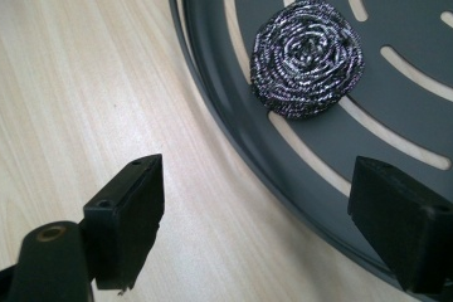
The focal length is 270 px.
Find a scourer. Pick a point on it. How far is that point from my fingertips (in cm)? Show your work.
Where the fingertips would meet: at (251, 166), depth ~ 11.2 cm
Scourer: at (307, 58), depth ~ 13.6 cm
Forward = object depth - fingertip depth = 13.6 - 11.2 = 2.4 cm
Right of the fingertips ~ 3.0 cm
Down from the fingertips ~ -5.3 cm
Total distance = sqrt(forward**2 + right**2 + down**2) = sqrt(2.4**2 + 3.0**2 + (-5.3)**2) = 6.5 cm
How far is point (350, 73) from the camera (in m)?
0.137
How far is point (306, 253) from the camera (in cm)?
16.6
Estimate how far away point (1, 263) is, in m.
0.196
